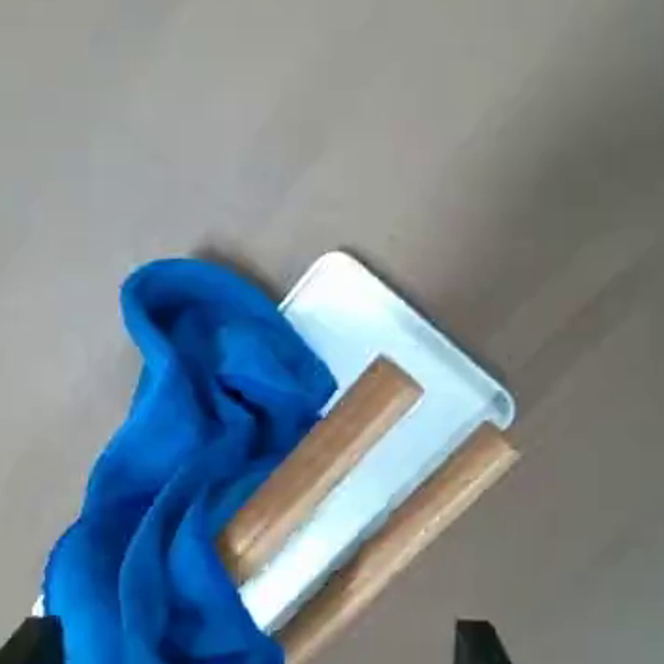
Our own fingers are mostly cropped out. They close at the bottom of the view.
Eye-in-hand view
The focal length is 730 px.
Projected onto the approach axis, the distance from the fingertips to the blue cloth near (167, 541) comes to 6 centimetres.
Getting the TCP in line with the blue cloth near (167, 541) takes 3 centimetres to the left and 0 centimetres up.
